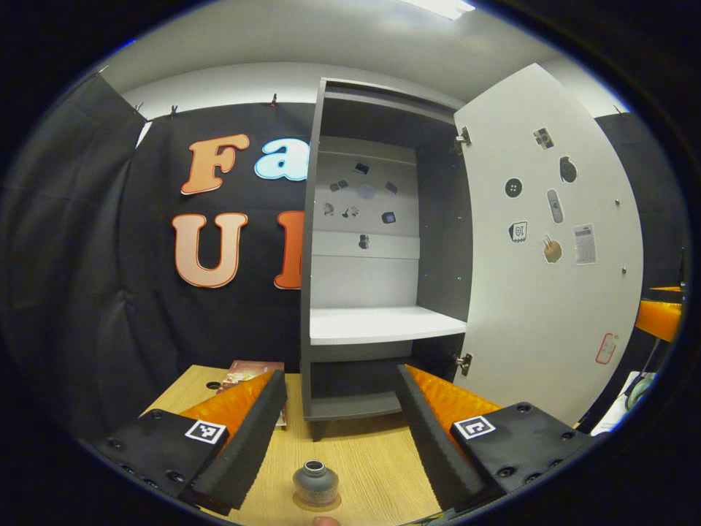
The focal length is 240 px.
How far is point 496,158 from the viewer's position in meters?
0.360

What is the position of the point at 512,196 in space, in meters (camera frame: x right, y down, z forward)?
(0.295, -0.137, 0.337)

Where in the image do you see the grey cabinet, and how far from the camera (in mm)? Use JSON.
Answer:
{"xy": [381, 337], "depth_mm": 402}

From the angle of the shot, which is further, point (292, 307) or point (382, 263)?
point (292, 307)

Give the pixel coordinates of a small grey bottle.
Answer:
(316, 482)

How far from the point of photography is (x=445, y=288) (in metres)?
0.570

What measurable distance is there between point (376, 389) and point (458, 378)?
0.203m

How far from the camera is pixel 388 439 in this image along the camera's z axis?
424 millimetres

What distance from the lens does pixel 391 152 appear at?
703mm

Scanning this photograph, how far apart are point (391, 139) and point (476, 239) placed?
0.457 meters

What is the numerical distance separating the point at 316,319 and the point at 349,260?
9.05 inches

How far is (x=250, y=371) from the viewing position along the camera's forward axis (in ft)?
1.865

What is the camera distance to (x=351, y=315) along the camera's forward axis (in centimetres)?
55.8

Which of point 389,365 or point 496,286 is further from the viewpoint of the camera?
point 389,365

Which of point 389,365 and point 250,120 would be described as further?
point 250,120

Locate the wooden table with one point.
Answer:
(374, 460)

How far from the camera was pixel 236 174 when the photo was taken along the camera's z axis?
768mm

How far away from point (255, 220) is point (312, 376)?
601 millimetres

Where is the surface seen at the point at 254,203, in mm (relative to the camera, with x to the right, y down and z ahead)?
(-343, -245, 775)

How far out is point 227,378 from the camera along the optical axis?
19.69 inches
